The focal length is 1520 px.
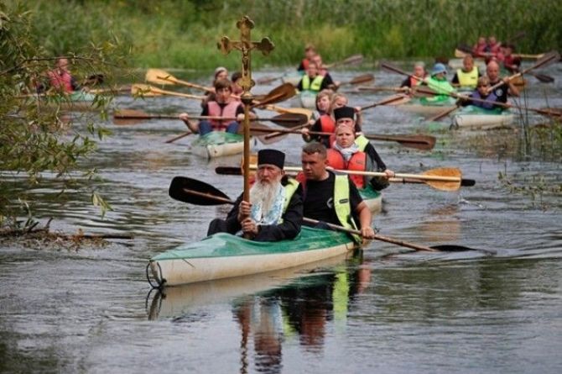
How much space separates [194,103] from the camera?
37250 millimetres

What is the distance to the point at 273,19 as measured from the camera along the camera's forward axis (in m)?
52.6

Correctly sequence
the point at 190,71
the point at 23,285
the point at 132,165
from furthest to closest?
the point at 190,71 > the point at 132,165 > the point at 23,285

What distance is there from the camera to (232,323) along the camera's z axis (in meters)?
11.3

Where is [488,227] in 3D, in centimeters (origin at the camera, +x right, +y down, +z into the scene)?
(232, 45, 1700)

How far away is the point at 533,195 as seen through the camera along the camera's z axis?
19.6m

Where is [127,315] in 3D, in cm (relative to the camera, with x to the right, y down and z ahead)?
(-117, 98, 1158)

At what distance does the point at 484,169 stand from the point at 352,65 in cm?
2380

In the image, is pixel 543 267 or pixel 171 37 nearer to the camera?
pixel 543 267

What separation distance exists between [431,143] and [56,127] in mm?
8051

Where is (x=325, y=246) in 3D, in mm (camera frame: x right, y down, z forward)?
(423, 562, 14320)

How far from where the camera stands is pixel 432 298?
1242cm

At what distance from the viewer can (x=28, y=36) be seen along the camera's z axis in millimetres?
13281

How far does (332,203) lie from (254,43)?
7.22ft

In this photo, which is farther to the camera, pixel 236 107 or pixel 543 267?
pixel 236 107

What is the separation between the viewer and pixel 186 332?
10984mm

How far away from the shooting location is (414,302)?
12.3 meters

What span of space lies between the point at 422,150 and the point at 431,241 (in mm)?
10152

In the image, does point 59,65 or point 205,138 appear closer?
point 59,65

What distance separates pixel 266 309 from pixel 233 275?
1307 millimetres

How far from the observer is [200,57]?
4684cm

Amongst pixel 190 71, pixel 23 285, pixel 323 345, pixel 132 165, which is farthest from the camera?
pixel 190 71

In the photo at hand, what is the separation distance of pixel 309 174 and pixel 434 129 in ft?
53.4
